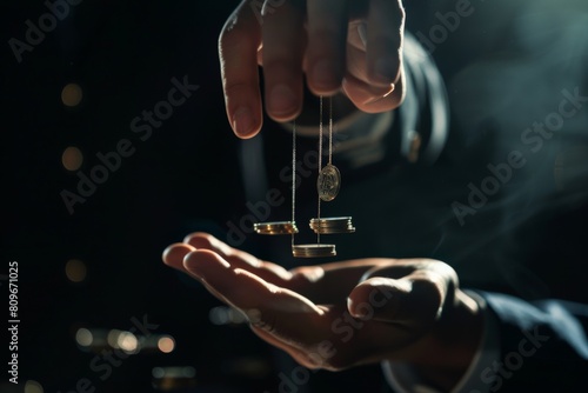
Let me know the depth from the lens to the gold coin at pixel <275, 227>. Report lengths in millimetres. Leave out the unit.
497
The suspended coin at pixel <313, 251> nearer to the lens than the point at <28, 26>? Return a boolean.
True
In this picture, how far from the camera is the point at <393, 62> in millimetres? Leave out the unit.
359
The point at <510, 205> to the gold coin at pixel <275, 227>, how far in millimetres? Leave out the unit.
214
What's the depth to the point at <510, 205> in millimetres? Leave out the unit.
638
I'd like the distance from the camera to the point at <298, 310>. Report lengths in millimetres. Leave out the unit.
403
